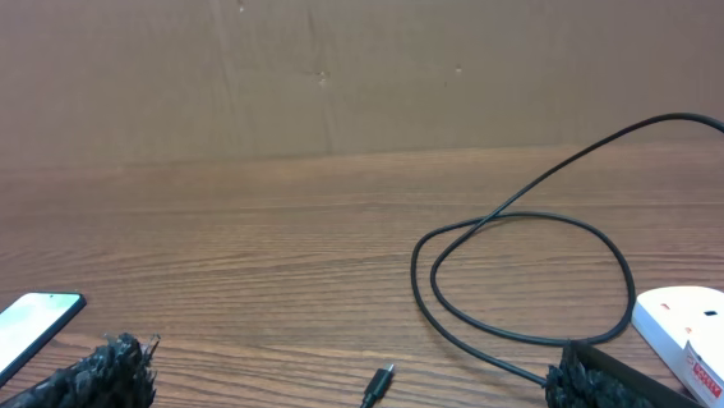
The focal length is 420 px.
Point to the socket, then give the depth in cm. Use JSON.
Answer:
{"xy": [701, 338], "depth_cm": 24.8}

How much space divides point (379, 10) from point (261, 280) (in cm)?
38.0

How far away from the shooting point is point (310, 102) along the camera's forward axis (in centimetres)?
62.3

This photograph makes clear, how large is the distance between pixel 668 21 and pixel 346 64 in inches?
15.80

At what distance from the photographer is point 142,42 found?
2.041 ft

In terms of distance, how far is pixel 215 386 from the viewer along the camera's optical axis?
30.0 centimetres

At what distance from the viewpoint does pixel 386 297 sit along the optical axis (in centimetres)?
36.1

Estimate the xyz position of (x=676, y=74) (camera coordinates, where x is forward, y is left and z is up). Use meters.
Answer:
(0.523, -0.397, 0.163)

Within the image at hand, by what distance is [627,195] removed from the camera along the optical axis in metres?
0.46

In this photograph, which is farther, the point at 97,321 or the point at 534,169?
the point at 534,169

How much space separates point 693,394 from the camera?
0.822ft

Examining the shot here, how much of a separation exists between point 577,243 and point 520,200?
94mm

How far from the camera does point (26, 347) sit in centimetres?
34.8

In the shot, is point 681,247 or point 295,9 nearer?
point 681,247

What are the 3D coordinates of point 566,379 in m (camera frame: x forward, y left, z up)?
(0.092, -0.046, -0.039)

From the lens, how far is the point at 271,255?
43.8cm

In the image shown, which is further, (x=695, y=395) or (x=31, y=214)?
(x=31, y=214)

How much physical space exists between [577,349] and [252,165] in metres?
0.61
